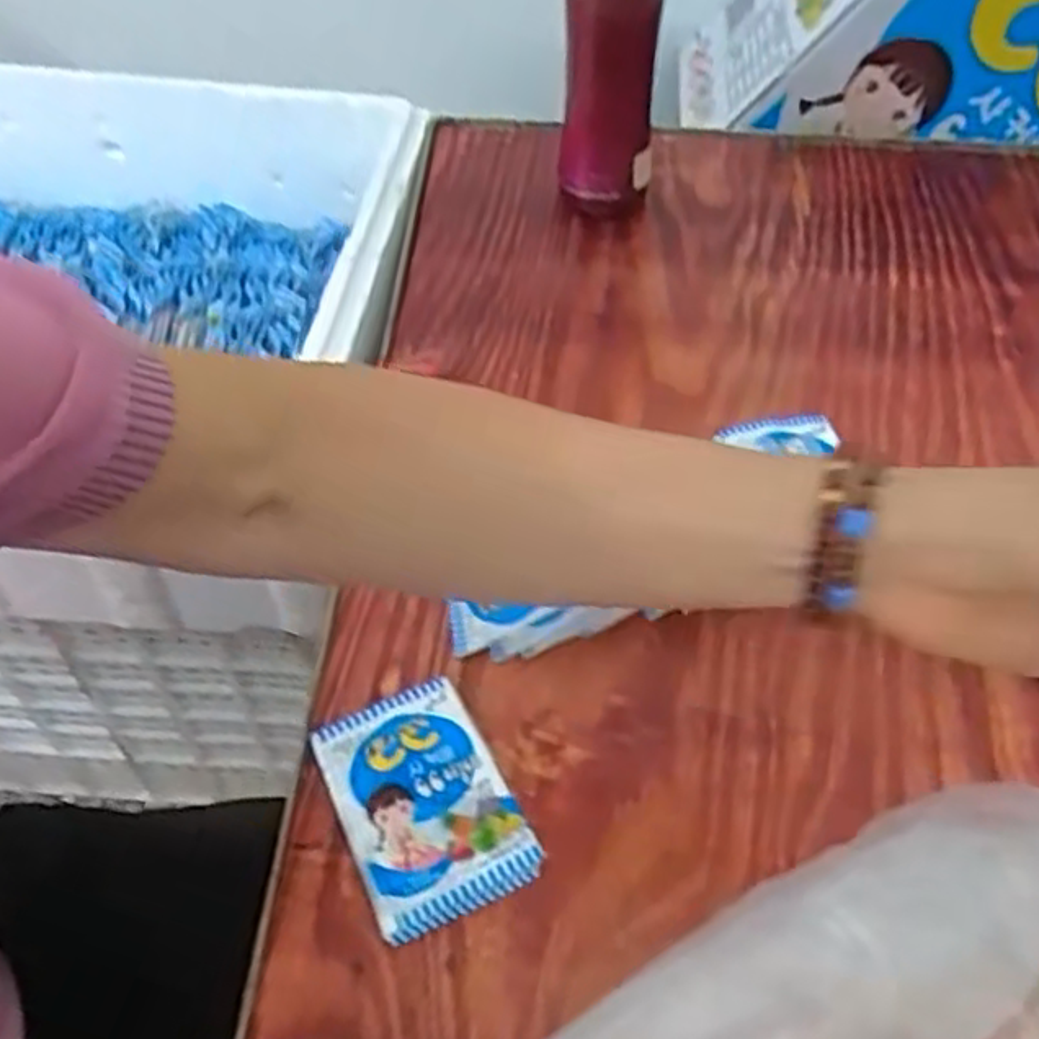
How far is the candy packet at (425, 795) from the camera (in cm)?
43.3
